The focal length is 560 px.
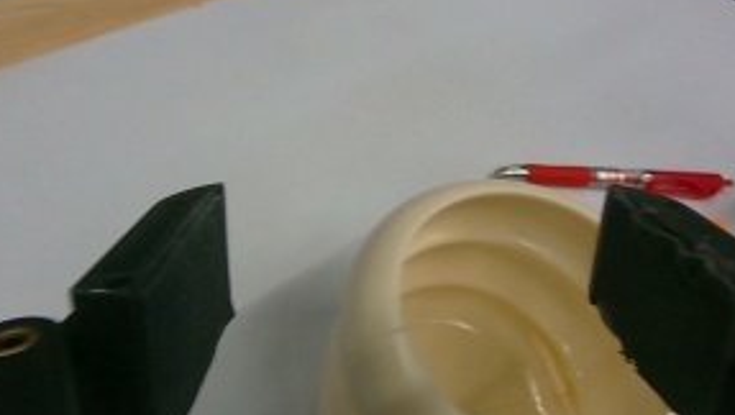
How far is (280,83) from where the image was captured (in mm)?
331

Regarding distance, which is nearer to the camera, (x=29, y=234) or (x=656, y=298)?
(x=656, y=298)

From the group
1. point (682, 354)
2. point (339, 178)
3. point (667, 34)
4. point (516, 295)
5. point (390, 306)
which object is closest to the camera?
point (682, 354)

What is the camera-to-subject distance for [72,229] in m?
0.252

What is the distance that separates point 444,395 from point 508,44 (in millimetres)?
316

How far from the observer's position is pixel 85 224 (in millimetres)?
255

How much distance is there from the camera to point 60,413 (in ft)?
0.178

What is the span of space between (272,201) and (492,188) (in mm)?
137

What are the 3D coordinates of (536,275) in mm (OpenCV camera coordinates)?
(60, 24, 197)

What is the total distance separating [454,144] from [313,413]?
0.172m

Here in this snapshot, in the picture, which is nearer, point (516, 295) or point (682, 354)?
point (682, 354)

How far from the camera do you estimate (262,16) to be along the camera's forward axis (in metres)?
0.366

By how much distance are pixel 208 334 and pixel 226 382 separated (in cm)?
14.6

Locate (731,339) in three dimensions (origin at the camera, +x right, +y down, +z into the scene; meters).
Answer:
(0.045, 0.016, 0.069)

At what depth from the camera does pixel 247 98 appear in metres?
0.319

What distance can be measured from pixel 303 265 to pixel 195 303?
178 millimetres

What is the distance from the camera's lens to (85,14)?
0.369 m

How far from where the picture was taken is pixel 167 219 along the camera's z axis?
85 millimetres

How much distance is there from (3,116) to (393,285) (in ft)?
0.811

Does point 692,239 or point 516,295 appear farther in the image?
point 516,295

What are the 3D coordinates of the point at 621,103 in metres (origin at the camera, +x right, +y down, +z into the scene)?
(0.170, -0.070, 0.373)

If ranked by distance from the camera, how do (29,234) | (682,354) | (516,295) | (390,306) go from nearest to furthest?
(682,354), (390,306), (516,295), (29,234)

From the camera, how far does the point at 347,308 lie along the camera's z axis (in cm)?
15.3
